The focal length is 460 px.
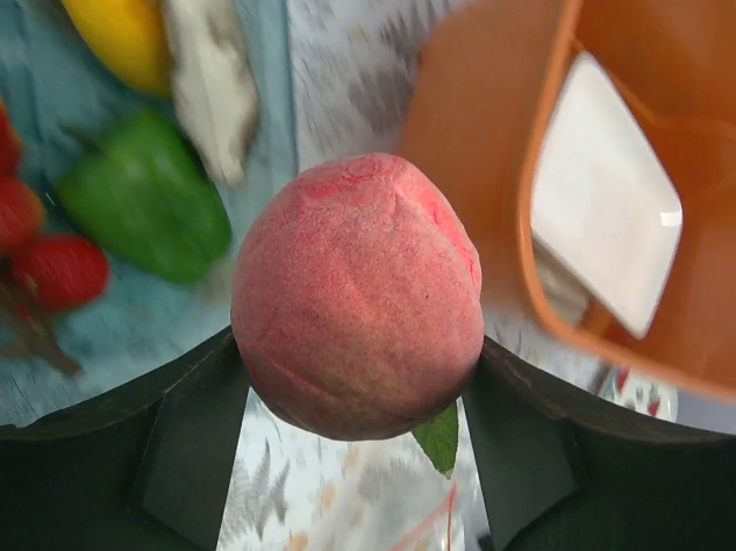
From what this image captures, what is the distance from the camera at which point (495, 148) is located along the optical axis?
0.243 metres

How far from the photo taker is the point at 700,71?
1.327ft

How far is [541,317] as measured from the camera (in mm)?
235

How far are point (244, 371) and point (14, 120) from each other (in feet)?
0.721

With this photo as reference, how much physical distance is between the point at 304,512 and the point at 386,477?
0.080 m

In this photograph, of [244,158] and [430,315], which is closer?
[430,315]

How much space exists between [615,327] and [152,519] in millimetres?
516

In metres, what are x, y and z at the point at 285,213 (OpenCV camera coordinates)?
(-0.020, -0.015, 0.111)

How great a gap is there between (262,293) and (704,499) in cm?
8.8

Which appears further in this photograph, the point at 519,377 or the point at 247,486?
the point at 247,486

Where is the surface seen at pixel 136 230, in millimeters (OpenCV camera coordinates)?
(-112, -22, 217)

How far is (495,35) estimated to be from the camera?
0.904ft

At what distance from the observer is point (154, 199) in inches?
8.52

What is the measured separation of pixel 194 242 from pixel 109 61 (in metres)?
0.103

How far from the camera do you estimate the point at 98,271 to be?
0.215m

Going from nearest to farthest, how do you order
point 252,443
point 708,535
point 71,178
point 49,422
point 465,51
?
1. point 708,535
2. point 49,422
3. point 71,178
4. point 465,51
5. point 252,443

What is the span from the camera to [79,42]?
0.253 m

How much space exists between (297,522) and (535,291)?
0.875 ft

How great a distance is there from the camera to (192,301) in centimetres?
29.9

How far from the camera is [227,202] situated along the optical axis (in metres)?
0.307

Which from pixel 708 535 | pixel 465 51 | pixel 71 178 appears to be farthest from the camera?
pixel 465 51

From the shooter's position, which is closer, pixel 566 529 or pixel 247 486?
pixel 566 529

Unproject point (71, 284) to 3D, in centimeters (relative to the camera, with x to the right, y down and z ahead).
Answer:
(-13.5, 0.4, 20.4)
